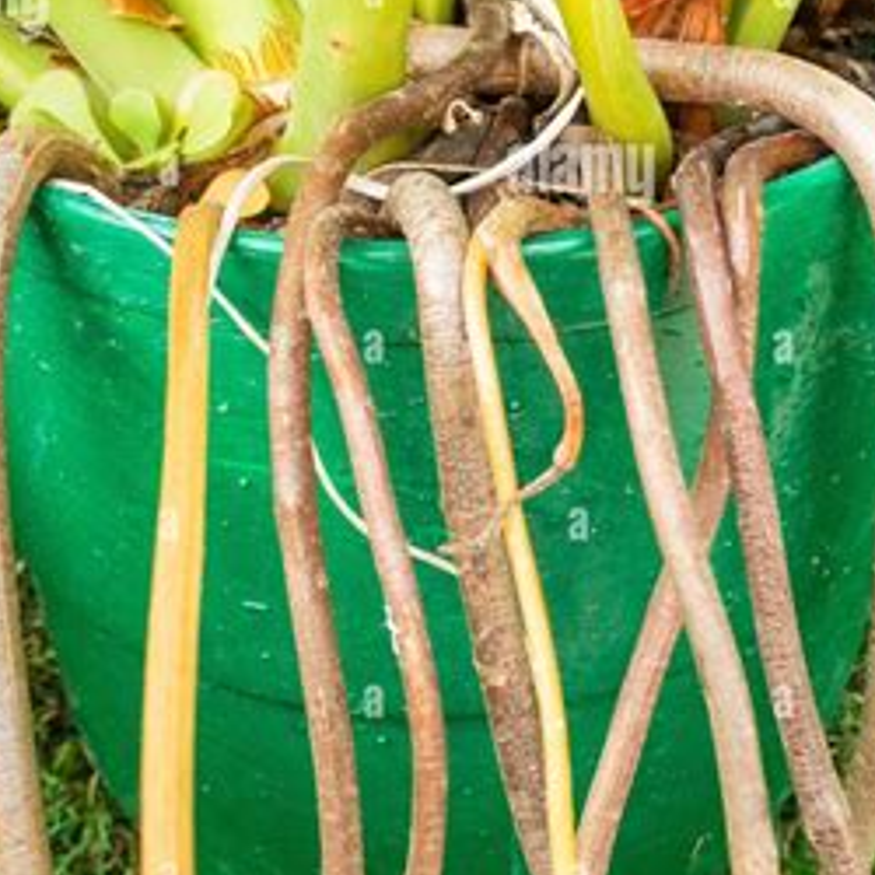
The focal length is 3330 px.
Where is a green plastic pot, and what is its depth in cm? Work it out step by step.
Pixel: (575, 537)
Edges: (19, 547), (869, 516)
Span in the image = √((869 − 19)² + (547 − 516)²) = 851 px
Physical span ≈ 27.0 cm
Depth = focal length × physical span / span in the image = 3330 × 27.0 / 851 = 105.7 cm
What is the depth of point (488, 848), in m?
1.123
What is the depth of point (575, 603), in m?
1.046
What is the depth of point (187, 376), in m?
0.873
